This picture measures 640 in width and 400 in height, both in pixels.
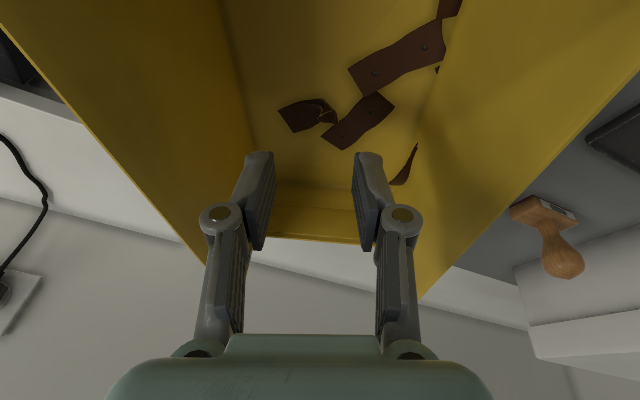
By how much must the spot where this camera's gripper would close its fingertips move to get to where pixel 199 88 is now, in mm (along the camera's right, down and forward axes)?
(-64, -56, 21)

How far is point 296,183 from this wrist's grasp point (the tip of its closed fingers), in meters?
0.17

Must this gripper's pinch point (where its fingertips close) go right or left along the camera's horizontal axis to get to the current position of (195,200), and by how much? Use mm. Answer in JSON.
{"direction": "left", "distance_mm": 70}

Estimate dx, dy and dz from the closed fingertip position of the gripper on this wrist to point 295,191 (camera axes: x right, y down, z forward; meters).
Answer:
(-0.022, -0.003, 0.160)

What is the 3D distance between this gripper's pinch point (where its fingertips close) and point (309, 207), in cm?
14.8

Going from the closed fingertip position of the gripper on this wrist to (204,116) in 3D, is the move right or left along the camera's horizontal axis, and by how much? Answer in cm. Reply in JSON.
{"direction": "left", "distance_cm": 6.5}

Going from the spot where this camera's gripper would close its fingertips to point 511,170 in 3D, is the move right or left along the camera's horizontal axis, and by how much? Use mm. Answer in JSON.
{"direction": "right", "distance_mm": 72}

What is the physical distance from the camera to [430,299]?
65.8 centimetres

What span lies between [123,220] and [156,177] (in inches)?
17.57

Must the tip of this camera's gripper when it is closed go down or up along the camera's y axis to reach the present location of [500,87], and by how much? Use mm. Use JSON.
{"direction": "up", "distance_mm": 39}

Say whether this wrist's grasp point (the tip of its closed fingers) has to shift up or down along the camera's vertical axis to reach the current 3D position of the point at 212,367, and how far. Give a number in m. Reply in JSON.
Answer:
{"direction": "down", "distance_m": 0.036}

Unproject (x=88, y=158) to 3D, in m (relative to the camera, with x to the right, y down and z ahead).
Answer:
(-0.291, -0.052, 0.356)

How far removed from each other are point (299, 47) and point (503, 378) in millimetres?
859

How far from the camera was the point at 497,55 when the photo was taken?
4.54 inches

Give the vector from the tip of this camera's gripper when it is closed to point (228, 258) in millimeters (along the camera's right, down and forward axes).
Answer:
(-25, 24, -48)

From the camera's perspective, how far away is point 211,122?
17.5 cm

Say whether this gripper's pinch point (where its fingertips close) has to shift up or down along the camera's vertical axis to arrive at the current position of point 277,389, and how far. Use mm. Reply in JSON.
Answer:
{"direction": "down", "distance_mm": 38}

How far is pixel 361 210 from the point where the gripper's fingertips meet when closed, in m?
0.03

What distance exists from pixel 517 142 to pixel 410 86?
0.386 feet

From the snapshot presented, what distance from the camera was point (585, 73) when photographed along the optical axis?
0.07 meters
